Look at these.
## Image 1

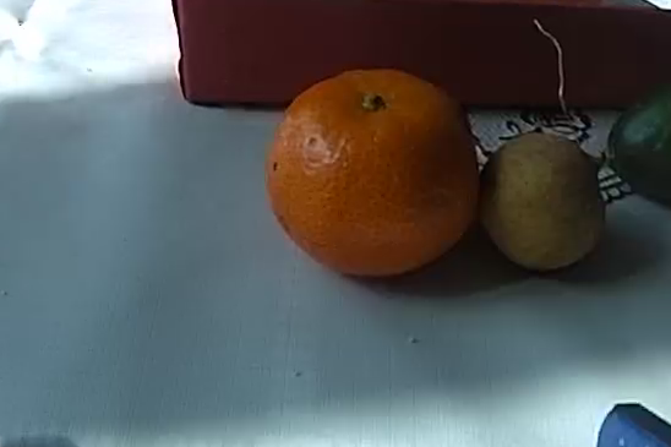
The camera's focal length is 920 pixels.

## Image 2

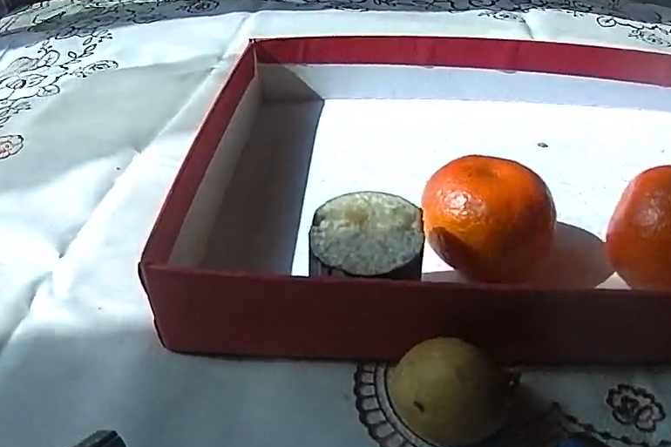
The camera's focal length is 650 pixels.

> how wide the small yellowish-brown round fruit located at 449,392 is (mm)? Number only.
31
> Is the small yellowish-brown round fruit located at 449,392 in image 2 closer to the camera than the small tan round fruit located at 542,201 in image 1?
Yes
